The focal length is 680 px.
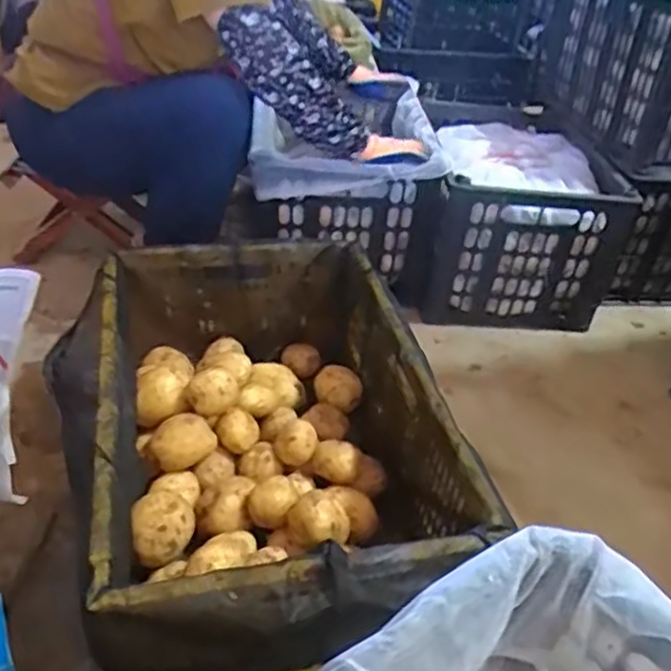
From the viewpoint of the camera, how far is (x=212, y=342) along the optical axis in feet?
3.554

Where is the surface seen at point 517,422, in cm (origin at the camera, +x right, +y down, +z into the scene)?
(29.4, 14.1, 109.2)

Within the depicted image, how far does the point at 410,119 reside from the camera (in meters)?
1.379

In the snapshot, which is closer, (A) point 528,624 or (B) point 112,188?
(A) point 528,624

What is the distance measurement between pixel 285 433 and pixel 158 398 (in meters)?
0.178

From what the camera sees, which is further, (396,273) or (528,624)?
(396,273)

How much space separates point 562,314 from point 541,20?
1482 millimetres

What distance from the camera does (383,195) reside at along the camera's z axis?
1.190 m

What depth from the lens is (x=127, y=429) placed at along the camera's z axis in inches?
32.09

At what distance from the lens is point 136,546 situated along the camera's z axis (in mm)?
750

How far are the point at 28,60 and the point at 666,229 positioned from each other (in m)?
1.164

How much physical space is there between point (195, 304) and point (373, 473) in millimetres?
391

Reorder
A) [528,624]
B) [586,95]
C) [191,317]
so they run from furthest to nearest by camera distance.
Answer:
1. [586,95]
2. [191,317]
3. [528,624]

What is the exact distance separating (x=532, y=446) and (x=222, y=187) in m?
0.718

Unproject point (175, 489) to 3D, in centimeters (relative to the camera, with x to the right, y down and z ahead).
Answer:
(-19.3, 18.6, 81.5)

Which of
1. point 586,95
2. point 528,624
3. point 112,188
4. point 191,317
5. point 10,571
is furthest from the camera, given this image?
point 586,95

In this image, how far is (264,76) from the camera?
39.35 inches

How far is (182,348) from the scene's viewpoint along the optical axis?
108.4 centimetres

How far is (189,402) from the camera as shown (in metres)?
0.889

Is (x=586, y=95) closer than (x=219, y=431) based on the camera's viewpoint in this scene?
No

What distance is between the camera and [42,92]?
104.3 cm

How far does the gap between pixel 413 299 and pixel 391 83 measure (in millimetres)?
499

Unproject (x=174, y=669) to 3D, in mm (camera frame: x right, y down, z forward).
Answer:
(-146, 303, 612)
